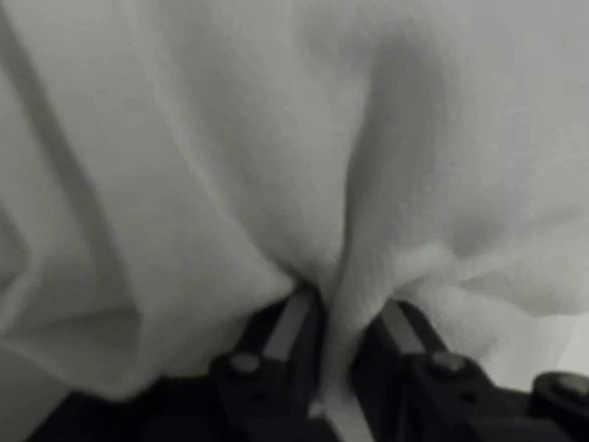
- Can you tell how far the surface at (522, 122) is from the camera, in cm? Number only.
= 15.3
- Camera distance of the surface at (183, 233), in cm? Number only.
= 14.3
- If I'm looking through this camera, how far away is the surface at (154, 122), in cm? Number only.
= 13.8
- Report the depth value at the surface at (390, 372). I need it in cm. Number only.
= 13.5
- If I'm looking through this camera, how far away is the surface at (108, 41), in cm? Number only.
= 13.3
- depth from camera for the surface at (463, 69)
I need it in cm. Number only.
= 14.6
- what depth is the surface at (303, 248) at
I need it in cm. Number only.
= 15.0
